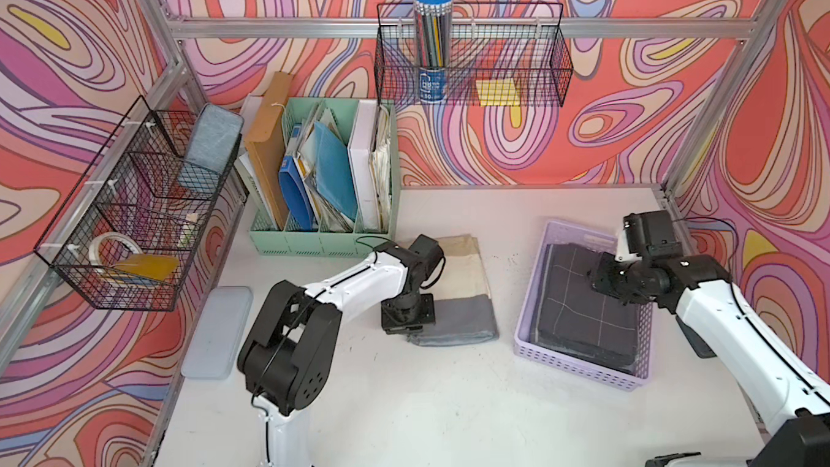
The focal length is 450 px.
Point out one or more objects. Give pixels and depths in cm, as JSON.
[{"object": "blue folder in organizer", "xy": [296, 193], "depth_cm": 99.7}, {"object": "white binder in organizer", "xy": [365, 128], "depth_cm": 97.6}, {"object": "brown envelope folder", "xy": [266, 141], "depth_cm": 83.8}, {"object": "yellow sticky notes", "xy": [506, 91], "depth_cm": 93.0}]
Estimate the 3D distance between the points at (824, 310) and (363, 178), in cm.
88.6
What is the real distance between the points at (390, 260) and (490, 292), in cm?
38.8
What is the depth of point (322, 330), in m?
0.51
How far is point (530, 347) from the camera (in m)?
0.87
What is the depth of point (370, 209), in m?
1.04
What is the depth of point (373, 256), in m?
0.67
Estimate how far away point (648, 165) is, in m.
1.23
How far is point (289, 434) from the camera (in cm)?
56.4
